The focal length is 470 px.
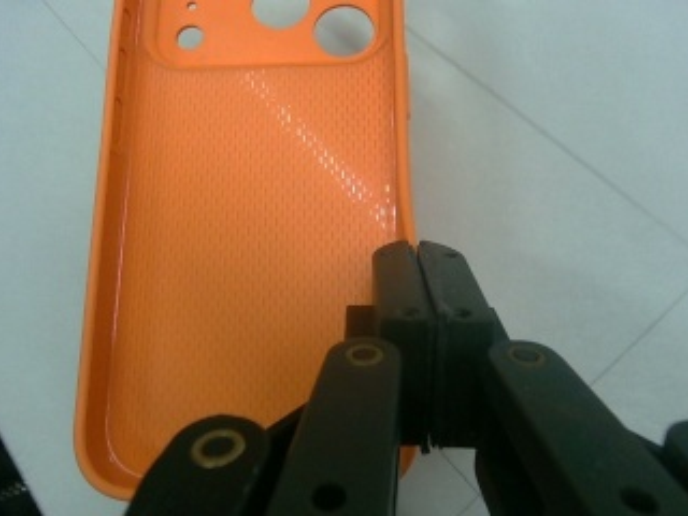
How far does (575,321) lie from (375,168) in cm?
7.3

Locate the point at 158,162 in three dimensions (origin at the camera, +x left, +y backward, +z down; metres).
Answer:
(0.050, -0.129, -0.026)

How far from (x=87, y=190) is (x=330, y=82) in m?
0.111

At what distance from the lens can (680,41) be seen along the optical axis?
14.3 cm

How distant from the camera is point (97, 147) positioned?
0.188m

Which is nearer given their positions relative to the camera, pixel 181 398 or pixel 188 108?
pixel 181 398

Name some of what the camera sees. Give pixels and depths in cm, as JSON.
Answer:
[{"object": "phone case", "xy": [239, 248], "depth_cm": 12.1}]

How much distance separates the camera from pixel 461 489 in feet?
0.422

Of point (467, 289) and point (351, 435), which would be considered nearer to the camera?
point (351, 435)

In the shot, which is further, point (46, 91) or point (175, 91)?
point (46, 91)

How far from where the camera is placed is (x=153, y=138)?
0.428 feet

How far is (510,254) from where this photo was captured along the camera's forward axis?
0.140m

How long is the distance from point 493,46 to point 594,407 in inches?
5.45

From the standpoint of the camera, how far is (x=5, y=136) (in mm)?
200

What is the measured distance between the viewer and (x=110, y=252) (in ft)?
0.387

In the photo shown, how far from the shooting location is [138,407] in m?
0.111

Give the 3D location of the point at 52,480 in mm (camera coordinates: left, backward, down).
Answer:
(96, -159, 73)

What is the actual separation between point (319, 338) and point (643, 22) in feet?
0.483
